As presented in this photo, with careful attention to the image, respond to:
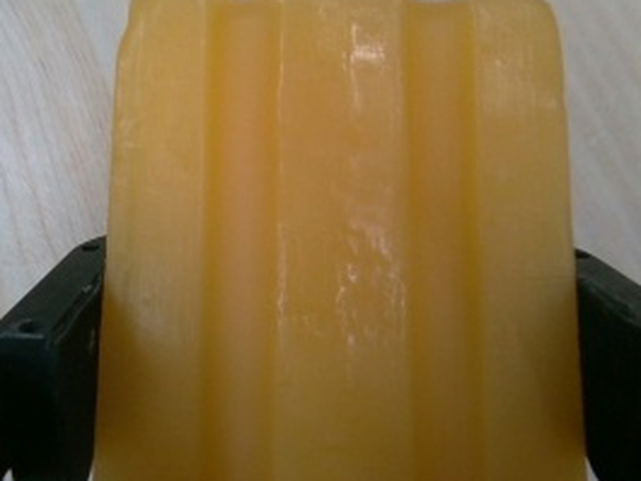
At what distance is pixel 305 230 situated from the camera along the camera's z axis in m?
0.076

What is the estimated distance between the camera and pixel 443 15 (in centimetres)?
8.4

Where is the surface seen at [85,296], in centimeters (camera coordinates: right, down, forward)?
(-3.3, 0.8, 7.0)

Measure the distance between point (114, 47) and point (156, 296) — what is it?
0.068 metres

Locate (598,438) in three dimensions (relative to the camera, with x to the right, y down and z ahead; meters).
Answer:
(0.038, 0.027, 0.076)

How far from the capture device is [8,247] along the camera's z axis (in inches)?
4.15

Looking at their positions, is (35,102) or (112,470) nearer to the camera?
(112,470)

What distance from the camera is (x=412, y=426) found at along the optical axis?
7.5 cm

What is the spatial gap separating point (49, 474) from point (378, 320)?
0.157ft

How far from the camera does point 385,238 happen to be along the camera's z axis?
0.077 metres

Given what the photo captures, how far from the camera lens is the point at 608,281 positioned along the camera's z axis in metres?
0.080

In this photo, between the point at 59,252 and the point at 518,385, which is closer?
the point at 518,385

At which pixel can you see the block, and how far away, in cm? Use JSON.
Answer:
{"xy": [342, 235], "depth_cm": 7.6}

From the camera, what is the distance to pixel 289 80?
0.079 meters

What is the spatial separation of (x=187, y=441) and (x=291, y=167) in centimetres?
4.1

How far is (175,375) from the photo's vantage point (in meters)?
0.073
